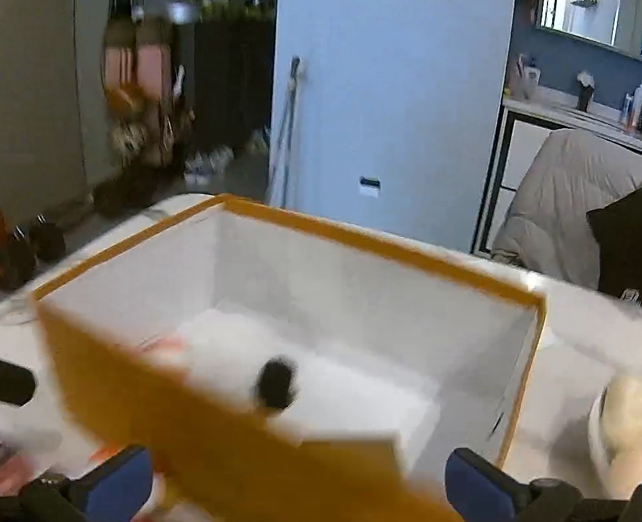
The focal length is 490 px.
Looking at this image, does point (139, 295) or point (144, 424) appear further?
point (139, 295)

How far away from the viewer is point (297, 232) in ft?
1.39

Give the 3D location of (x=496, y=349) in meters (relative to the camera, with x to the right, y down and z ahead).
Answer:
(0.138, 0.066, 0.368)

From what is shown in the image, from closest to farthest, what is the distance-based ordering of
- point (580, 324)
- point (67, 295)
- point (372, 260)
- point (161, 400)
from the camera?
point (161, 400) < point (67, 295) < point (372, 260) < point (580, 324)

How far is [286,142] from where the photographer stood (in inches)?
79.96

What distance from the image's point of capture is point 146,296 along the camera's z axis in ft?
1.33

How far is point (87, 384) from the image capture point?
0.29 meters

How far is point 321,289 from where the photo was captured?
426 millimetres

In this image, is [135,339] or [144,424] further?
[135,339]

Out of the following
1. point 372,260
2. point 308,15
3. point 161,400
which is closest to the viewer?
point 161,400

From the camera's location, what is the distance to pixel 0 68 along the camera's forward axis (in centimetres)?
228.1

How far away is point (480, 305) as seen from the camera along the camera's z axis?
0.37 metres

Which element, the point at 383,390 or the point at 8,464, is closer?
the point at 8,464

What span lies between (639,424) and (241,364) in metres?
0.33

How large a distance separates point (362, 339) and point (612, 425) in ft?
0.72

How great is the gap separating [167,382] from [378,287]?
0.21 meters

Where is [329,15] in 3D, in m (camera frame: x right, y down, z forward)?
(0.039, -0.958, 1.764)

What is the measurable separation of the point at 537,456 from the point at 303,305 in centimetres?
23.5

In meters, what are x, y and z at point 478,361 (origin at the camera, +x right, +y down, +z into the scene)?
(0.127, 0.078, 0.379)

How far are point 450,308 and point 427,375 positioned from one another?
0.214ft

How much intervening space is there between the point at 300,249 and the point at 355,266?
0.169 ft

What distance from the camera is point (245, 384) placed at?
1.295ft

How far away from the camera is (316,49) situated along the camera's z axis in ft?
6.04
